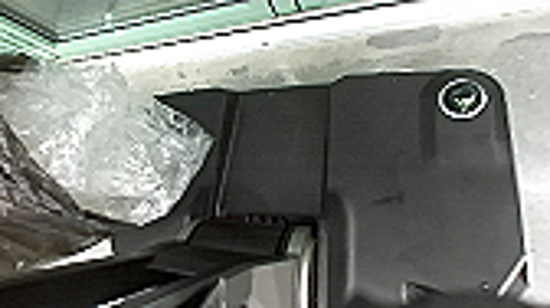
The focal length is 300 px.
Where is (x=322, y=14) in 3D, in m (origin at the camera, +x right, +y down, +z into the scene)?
(0.122, -0.353, 0.748)

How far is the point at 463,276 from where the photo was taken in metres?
0.354

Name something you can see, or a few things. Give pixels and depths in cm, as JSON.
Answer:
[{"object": "ringed fitting", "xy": [463, 99], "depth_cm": 39.2}]

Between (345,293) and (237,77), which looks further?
(237,77)

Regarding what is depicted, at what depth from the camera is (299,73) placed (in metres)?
0.755

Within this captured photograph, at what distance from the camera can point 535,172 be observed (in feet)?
1.827

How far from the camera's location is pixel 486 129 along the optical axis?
1.248 feet

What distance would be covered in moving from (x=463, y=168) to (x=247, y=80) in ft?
1.876

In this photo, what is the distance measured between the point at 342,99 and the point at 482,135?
0.624ft

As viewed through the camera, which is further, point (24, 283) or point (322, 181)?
point (322, 181)

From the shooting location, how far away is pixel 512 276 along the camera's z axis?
1.108 ft

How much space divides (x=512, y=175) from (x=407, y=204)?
0.411 ft

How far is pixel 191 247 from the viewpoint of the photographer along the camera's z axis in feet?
1.165

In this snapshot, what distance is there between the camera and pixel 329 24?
2.423 feet

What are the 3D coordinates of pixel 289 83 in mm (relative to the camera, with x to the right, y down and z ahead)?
(40, -181, 761)

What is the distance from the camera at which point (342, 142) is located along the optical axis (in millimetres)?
436

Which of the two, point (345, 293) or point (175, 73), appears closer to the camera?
point (345, 293)

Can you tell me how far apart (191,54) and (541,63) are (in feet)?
2.752
